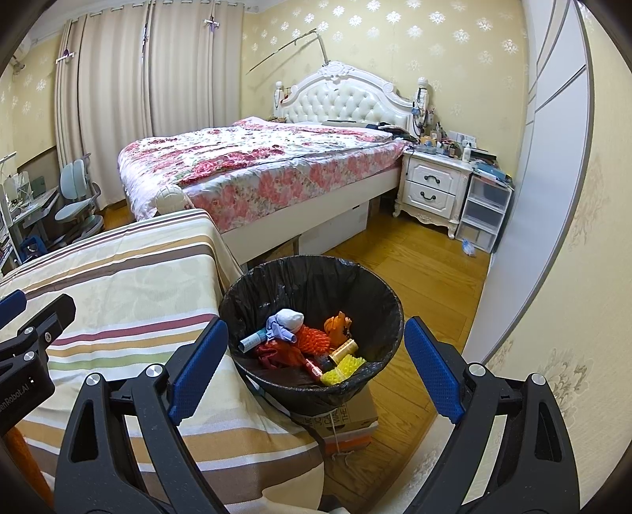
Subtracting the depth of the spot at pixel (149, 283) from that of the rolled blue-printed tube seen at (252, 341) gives nine centimetres.
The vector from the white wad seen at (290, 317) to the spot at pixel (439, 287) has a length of one hundred eight centimetres.
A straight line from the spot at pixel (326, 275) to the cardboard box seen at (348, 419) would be thirty-one centimetres long.
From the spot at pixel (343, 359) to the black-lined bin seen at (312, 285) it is fifteen centimetres.
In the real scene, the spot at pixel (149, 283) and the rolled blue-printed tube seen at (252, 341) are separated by eighteen centimetres, point to point.
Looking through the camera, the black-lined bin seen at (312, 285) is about forty-four centimetres away.
